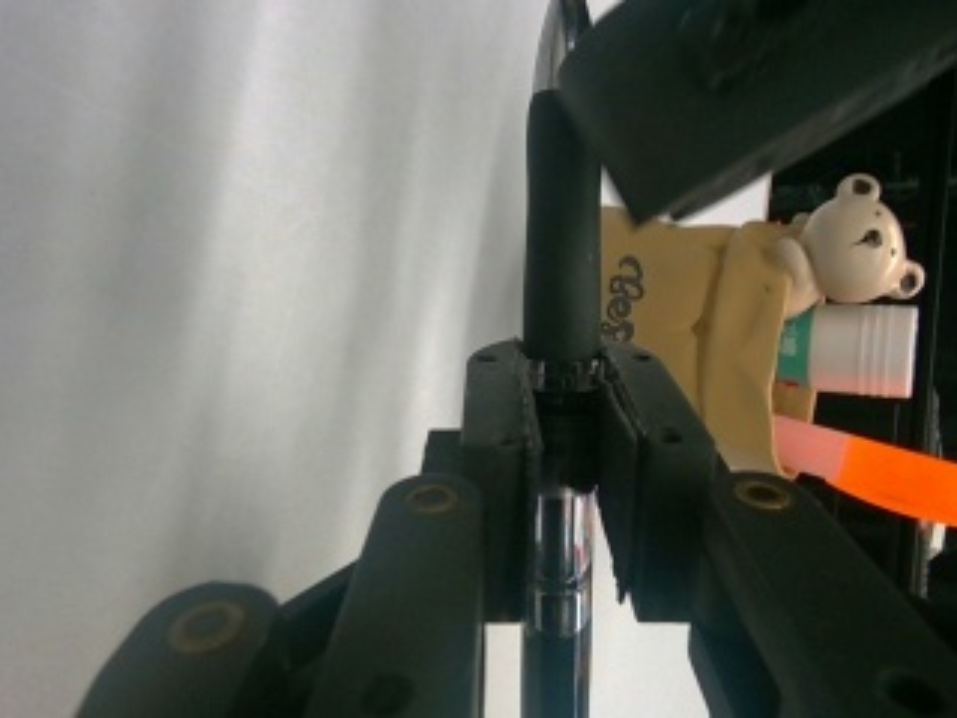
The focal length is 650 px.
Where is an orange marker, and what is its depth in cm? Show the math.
Position in the image: (922, 486)
Edges: (885, 506), (900, 451)
Size in pixels = √((900 - 885)² + (506 - 451)²) = 57 px
Actual size ≈ 1.5 cm
Depth = focal length × actual size / size in pixels = 650 × 1.5 / 57 = 17.1 cm
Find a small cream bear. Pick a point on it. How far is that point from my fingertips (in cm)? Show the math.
Where the fingertips would meet: at (552, 407), depth ≈ 11.2 cm
Small cream bear: at (844, 261), depth ≈ 16.3 cm
Forward = object depth - fingertip depth = 16.3 - 11.2 = 5.1 cm
Right of the fingertips ≈ 7.8 cm
Down from the fingertips ≈ -3.3 cm
Distance = √(forward² + right² + down²) = √(5.1² + 7.8² + (-3.3)²) = 9.9 cm
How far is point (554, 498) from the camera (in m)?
0.090
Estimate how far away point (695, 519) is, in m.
0.073
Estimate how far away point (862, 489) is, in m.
0.172
